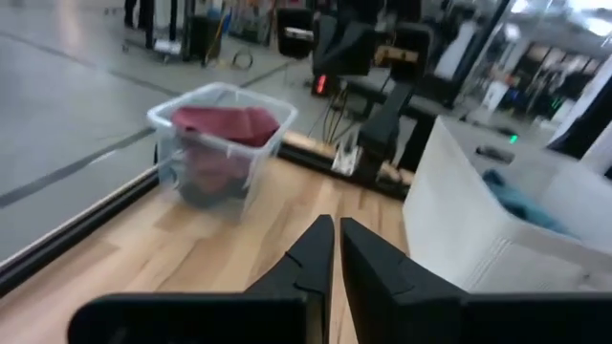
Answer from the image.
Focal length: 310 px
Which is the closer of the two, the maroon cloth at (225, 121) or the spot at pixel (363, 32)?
The spot at pixel (363, 32) is nearer.
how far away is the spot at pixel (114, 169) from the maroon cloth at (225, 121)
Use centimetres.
Around 175.7cm.
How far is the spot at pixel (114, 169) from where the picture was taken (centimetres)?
I'd say 188.6cm.
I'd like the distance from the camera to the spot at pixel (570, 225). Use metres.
It's about 0.531m away.
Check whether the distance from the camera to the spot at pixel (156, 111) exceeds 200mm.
yes
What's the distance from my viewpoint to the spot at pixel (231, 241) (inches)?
Maybe 18.9in.
